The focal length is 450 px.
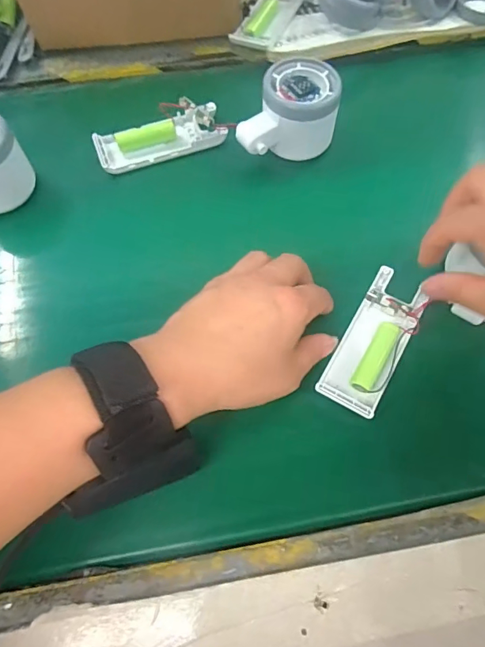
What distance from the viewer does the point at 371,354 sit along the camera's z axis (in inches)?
11.25

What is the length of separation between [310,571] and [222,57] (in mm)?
436

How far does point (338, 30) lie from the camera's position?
1.393 ft

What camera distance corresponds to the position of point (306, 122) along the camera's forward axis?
35.1 cm

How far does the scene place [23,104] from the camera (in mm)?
406

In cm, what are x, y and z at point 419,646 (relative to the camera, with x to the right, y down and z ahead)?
(8.7, 15.9, 21.6)

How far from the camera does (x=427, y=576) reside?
8.97 inches

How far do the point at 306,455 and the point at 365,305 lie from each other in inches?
4.32

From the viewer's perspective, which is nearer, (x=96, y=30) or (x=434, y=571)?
(x=434, y=571)

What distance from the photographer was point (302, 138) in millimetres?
361

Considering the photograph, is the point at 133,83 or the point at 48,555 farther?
the point at 133,83

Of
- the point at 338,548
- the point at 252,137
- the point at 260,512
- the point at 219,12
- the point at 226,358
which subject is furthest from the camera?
the point at 219,12

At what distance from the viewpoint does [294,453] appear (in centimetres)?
27.9

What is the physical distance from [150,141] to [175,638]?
0.35 m

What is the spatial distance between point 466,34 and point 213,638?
1.774 feet

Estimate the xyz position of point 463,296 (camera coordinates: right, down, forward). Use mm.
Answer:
(119, -14, 238)

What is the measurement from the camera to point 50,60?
0.43 m

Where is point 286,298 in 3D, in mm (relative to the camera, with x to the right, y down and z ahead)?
(24, -13, 239)

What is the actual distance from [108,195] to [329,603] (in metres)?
0.33

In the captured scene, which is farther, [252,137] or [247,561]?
[252,137]

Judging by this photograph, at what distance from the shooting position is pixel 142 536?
25.9 centimetres

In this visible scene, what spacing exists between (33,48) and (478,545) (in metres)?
0.53

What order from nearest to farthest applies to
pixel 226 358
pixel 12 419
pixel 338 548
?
pixel 12 419 → pixel 226 358 → pixel 338 548
